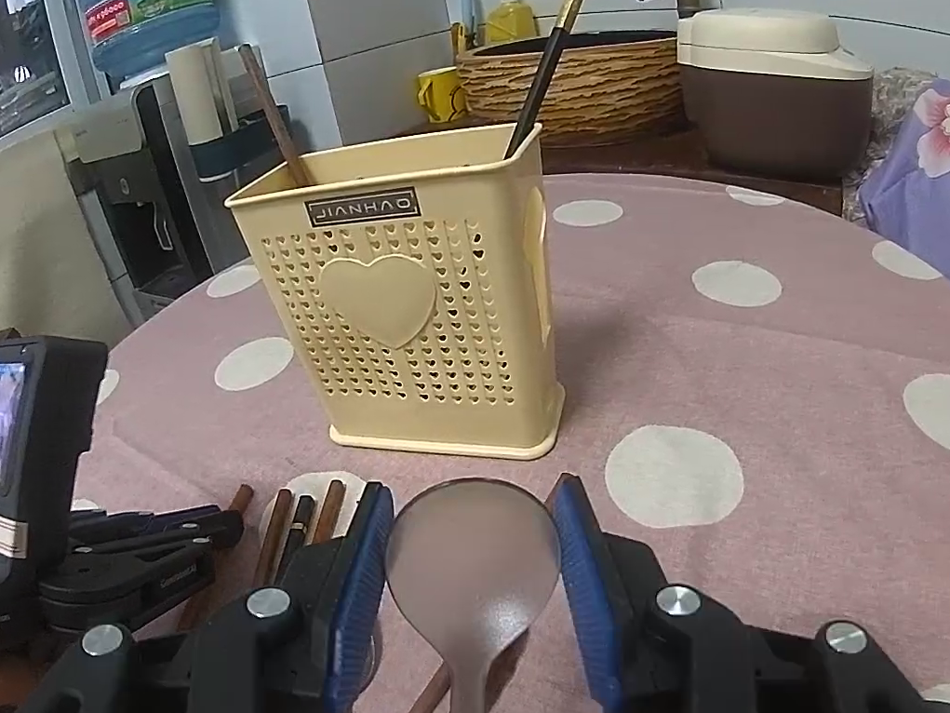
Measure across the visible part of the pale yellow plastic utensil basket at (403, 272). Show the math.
Real size ≈ 16.6 cm
Edges: (380, 141), (409, 449)
Size in the image = √((409 − 380)² + (449 − 141)²) = 309 px
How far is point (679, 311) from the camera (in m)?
0.38
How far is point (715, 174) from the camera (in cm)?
59.2
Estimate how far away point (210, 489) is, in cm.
31.0
